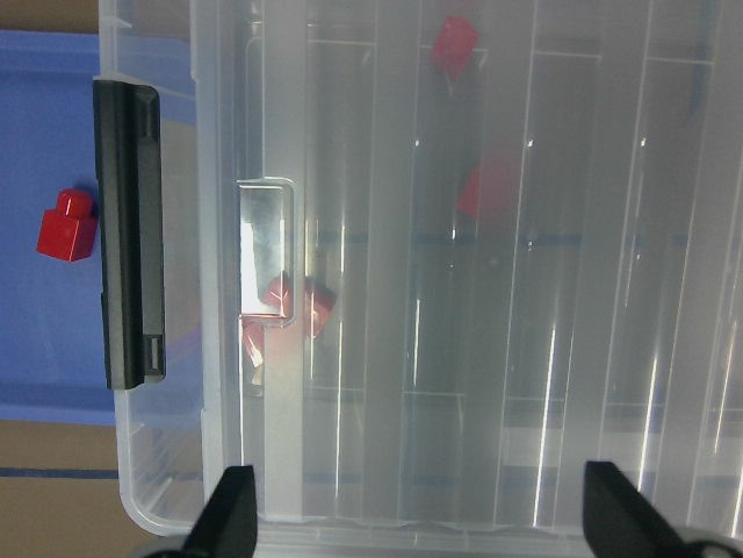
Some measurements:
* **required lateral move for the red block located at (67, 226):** left
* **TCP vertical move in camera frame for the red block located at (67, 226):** up
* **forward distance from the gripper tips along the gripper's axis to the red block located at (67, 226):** 12 in
